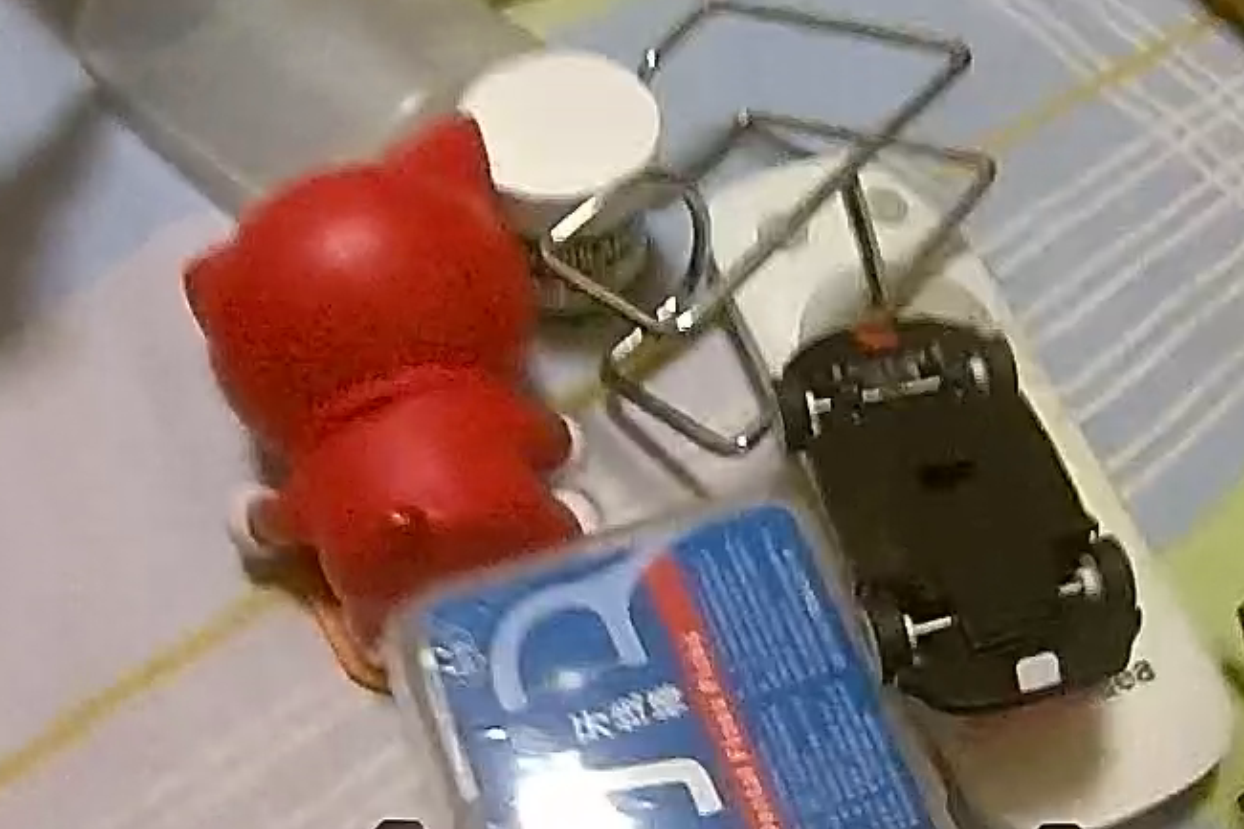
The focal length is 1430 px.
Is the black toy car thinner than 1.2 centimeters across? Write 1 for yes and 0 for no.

0

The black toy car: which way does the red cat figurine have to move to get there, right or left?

right

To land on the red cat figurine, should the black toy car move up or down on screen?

up

